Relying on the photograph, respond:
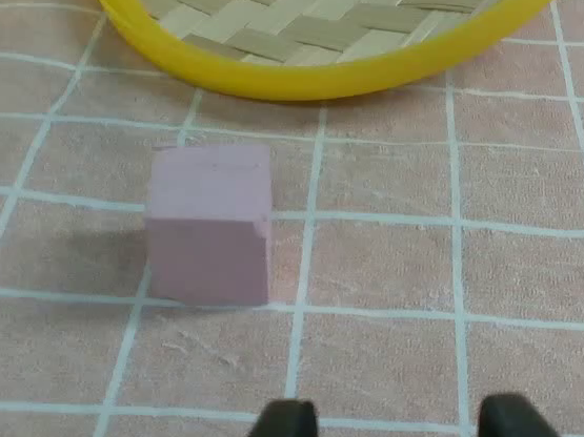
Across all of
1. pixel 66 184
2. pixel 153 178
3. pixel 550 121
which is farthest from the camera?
pixel 550 121

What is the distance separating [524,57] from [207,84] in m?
0.131

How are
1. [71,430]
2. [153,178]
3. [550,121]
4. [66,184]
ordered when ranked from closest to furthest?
[71,430], [153,178], [66,184], [550,121]

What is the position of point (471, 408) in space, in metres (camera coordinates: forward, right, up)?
(0.261, 0.050, -0.053)

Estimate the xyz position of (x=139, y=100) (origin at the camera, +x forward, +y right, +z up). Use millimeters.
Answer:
(366, -57, 45)

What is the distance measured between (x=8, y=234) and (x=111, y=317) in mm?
51

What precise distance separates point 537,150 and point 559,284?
0.067 meters

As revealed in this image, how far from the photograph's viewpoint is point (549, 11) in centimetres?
41.9

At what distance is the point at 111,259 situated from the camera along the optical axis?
30.4 centimetres

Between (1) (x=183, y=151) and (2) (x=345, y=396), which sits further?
(1) (x=183, y=151)

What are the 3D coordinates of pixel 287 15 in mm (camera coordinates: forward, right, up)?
(392, -2, 83)

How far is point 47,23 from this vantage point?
1.332 ft

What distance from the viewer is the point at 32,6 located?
0.415 m

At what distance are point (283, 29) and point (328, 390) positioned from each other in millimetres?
172

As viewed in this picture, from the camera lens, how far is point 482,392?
264 millimetres

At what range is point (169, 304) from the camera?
0.953 feet

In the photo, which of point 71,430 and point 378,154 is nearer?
point 71,430

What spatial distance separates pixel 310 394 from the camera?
0.265 meters

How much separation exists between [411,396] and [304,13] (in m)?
0.186

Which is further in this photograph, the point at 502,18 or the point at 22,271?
the point at 502,18

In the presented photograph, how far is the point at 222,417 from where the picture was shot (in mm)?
260

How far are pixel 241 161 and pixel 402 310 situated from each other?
0.066m

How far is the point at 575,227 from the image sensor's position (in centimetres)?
31.3
